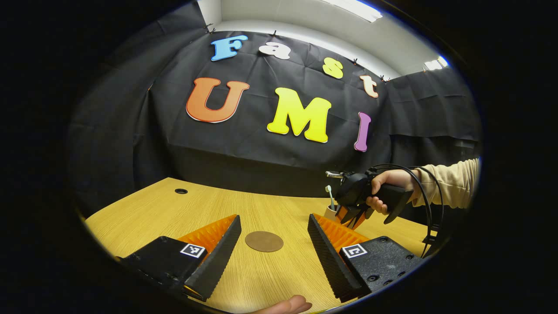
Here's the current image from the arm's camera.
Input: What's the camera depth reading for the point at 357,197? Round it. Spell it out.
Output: twenty-seven centimetres
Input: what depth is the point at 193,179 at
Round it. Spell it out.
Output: fifty-four centimetres
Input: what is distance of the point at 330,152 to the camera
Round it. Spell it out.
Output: seventy-four centimetres
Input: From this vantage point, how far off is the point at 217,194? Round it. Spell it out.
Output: fifty centimetres
